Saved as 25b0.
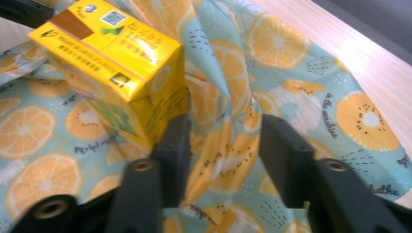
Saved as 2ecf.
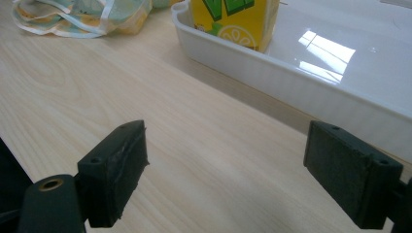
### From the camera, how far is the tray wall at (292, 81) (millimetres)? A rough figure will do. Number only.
144

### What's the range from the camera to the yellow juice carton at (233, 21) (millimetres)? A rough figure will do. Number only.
167

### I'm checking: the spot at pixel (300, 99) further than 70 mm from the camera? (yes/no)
yes

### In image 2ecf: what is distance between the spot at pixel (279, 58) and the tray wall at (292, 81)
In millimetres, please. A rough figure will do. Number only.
58

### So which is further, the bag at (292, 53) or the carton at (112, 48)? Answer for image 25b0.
bag

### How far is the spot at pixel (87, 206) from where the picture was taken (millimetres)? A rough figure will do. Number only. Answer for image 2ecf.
64

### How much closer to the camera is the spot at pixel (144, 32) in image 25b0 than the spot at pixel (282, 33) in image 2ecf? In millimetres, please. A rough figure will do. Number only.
105

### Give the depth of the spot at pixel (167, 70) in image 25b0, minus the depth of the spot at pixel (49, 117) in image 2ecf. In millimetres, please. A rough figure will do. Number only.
-74

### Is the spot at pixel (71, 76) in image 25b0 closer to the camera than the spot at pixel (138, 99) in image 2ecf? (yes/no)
yes

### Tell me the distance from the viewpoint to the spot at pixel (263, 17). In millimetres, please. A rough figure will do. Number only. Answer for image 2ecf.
155

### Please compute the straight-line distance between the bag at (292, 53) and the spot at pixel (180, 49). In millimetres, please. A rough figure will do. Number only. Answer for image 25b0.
111

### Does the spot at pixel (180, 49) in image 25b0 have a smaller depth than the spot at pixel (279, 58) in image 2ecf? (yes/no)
yes

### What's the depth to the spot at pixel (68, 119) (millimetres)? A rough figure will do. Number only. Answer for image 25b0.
193

